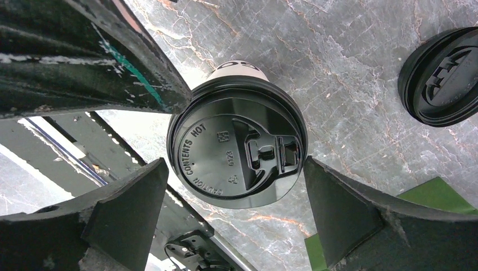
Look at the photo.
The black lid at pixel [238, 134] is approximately 8 centimetres in width.
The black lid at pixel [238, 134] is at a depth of 14 centimetres.
